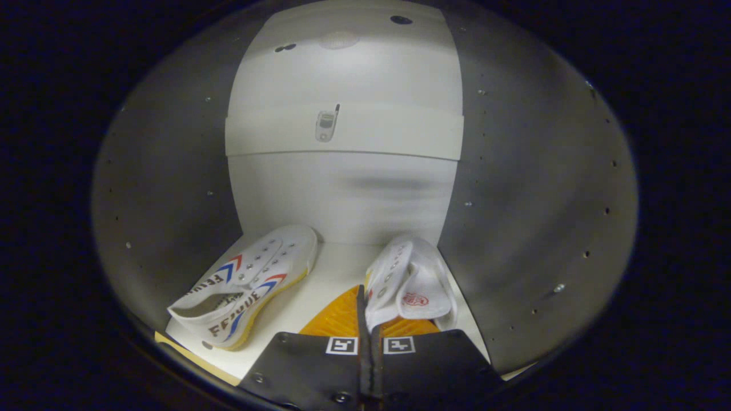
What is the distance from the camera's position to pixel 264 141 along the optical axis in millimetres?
207

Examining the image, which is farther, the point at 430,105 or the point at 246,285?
the point at 430,105

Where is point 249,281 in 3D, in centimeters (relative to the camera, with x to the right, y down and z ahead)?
(-12.0, 7.9, 14.7)

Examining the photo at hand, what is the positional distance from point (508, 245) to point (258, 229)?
33.6cm

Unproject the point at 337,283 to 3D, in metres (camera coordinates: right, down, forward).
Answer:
(-0.037, 0.090, 0.192)

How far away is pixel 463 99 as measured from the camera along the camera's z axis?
183mm

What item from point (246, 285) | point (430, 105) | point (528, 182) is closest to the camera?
point (528, 182)

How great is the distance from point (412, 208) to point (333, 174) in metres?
0.120

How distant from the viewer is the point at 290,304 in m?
0.151

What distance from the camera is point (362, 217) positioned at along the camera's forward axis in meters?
0.262

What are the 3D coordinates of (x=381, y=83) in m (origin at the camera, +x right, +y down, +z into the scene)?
(0.013, -0.186, 0.179)

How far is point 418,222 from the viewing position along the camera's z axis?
267 mm

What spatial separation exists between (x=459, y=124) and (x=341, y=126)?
0.155 metres

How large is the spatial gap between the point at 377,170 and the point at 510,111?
177mm

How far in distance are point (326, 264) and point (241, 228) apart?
18.1 centimetres

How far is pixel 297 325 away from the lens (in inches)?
5.03

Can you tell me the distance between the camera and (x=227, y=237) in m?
0.232

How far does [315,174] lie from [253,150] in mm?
103

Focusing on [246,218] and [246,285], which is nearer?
[246,285]

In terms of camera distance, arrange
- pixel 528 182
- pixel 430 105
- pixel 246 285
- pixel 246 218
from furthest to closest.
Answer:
pixel 246 218 > pixel 430 105 > pixel 246 285 > pixel 528 182

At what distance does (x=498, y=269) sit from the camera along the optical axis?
0.430ft

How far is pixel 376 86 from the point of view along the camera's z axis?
18.1cm

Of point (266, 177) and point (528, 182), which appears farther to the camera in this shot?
point (266, 177)
